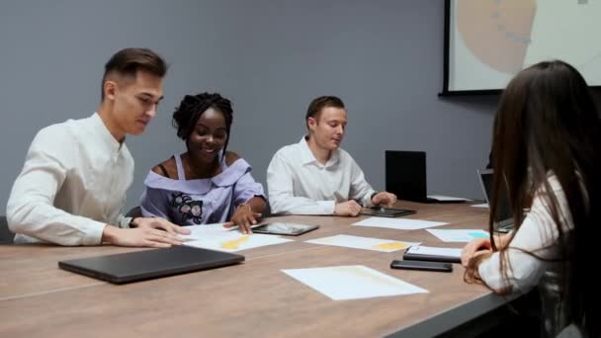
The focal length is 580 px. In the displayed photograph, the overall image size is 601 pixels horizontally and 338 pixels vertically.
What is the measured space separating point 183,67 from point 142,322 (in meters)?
2.87

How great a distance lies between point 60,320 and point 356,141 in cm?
310

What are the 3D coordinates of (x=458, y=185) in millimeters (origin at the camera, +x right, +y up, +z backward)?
(1006, -104, -3695)

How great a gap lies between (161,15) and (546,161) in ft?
9.36

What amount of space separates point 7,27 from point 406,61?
7.69 ft

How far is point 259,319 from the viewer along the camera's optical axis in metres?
0.99

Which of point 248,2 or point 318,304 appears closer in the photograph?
point 318,304

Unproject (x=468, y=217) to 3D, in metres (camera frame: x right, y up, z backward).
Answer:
(0.69, -0.20, -2.39)

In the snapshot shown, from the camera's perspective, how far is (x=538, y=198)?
116 centimetres

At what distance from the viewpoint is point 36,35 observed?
2.99m

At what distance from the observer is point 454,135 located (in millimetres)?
3689

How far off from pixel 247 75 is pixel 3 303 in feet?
10.2

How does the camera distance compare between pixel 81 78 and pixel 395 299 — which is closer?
pixel 395 299

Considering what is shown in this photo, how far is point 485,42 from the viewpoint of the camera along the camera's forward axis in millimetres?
3525

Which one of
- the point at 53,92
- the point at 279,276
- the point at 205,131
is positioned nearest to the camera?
the point at 279,276

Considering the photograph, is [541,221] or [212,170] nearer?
[541,221]

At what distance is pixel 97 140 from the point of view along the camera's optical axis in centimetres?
193

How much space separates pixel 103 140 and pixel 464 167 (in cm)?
243

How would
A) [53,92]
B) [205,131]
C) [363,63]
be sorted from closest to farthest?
[205,131], [53,92], [363,63]

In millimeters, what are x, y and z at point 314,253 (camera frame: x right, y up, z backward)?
(40, -236, -1617)

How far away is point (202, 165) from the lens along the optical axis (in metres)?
2.54

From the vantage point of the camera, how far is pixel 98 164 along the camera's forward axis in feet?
6.24

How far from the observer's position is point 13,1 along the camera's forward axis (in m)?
2.90
